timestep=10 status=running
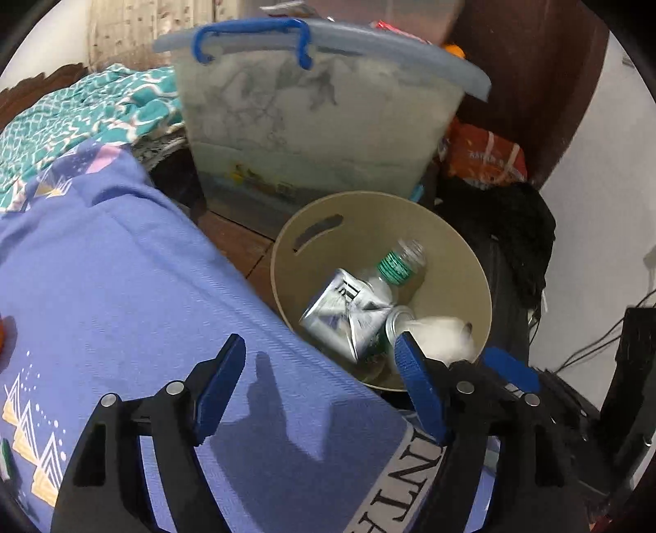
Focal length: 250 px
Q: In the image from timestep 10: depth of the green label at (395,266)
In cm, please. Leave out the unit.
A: 28.1
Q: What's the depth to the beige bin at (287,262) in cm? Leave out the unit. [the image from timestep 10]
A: 23.7
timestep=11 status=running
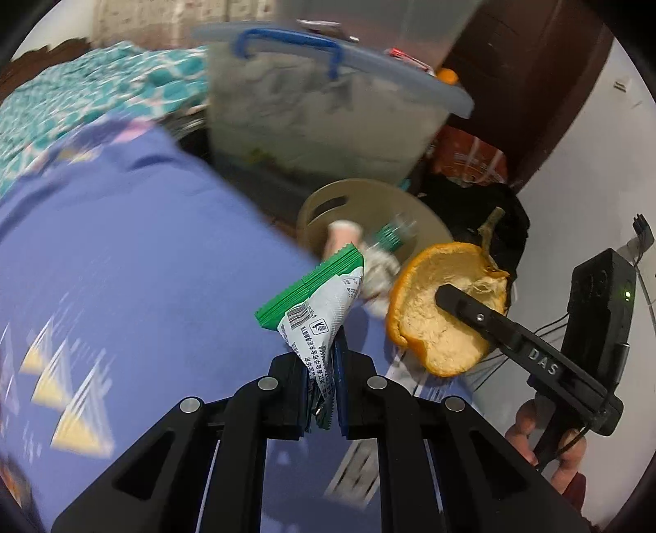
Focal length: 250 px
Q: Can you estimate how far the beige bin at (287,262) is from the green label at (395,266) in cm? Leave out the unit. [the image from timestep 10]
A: 12.5
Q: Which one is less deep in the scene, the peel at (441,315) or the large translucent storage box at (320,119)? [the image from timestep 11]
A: peel
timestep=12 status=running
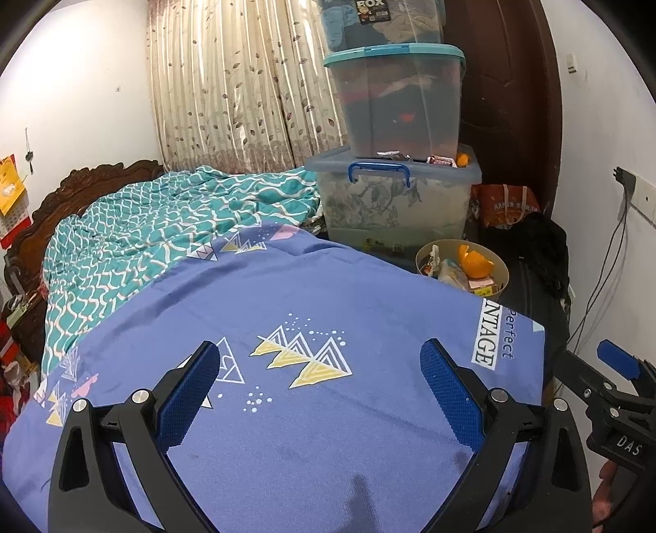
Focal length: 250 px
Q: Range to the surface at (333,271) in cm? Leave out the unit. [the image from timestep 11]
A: 12.9
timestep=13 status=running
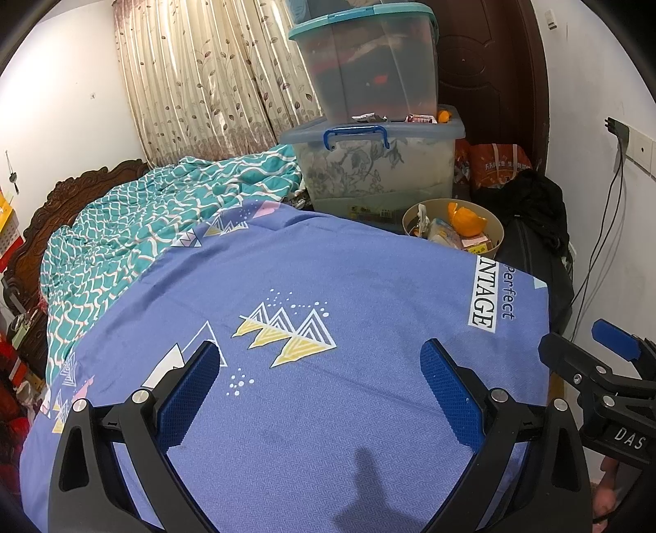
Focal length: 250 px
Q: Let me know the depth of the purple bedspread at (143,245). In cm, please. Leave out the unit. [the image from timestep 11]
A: 18.8
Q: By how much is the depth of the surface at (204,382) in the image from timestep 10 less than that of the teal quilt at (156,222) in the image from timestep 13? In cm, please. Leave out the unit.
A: 79.6
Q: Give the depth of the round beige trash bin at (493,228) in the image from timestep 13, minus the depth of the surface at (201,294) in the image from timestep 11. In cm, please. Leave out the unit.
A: 24.4
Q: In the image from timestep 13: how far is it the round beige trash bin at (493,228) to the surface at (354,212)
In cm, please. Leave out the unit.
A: 36.9
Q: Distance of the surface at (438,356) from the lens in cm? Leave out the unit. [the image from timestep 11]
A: 15.7
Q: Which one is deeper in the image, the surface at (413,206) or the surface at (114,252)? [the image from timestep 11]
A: surface at (413,206)
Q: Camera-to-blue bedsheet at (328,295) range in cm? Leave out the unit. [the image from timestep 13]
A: 34.4
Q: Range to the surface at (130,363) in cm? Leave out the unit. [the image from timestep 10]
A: 12.0
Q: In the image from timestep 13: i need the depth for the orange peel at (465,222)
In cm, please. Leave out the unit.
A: 41.1
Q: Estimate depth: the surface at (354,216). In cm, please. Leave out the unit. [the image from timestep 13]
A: 68.0
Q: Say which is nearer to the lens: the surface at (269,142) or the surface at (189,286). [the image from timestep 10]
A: surface at (189,286)
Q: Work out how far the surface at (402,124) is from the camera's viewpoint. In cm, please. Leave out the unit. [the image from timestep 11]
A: 27.5
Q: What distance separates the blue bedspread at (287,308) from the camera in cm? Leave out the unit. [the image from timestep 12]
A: 41.3
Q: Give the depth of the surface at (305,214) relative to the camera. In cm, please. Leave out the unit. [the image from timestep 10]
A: 24.4
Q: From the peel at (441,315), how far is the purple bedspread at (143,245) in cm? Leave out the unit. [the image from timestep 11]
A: 25.9
